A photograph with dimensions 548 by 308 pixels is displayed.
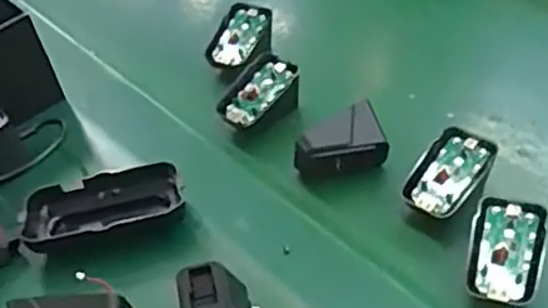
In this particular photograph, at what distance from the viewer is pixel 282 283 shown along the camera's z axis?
46.4cm

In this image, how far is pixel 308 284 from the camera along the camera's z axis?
0.46 m

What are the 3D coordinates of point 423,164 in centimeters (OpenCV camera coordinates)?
(10.5, 0.7, 49.1)

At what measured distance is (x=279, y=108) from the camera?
0.58 m

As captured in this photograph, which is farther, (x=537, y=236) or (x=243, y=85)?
(x=243, y=85)

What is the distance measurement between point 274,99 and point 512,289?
0.815ft

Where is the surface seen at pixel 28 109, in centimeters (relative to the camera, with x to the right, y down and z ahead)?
(-21.7, -3.9, 64.5)

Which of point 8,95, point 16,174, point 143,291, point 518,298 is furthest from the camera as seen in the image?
point 8,95

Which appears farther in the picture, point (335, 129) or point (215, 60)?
point (215, 60)

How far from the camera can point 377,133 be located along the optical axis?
51.8 cm

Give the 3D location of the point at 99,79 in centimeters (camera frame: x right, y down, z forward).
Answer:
(-16.0, -6.8, 67.0)

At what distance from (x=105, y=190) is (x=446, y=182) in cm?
24.5

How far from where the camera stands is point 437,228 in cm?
47.7

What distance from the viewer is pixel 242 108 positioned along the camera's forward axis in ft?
1.90

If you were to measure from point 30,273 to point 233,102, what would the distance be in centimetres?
20.1

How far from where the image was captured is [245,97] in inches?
23.08

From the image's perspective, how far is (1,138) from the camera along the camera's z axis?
1.816 ft

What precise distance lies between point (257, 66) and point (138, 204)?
0.16 meters

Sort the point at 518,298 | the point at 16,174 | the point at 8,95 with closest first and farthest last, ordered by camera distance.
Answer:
1. the point at 518,298
2. the point at 16,174
3. the point at 8,95

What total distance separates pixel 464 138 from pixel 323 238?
4.95 inches

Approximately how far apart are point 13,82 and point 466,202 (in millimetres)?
391

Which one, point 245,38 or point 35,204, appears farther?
point 245,38

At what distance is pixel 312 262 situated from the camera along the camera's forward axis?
1.538 ft
